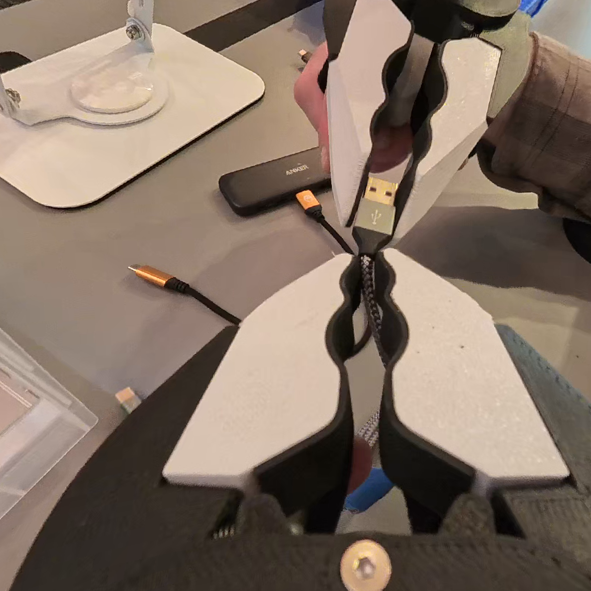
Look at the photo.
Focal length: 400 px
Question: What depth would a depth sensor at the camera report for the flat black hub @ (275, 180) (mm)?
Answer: 325

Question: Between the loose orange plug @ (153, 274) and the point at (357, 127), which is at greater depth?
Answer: loose orange plug @ (153, 274)

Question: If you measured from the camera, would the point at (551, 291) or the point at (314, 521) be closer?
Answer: point at (314, 521)

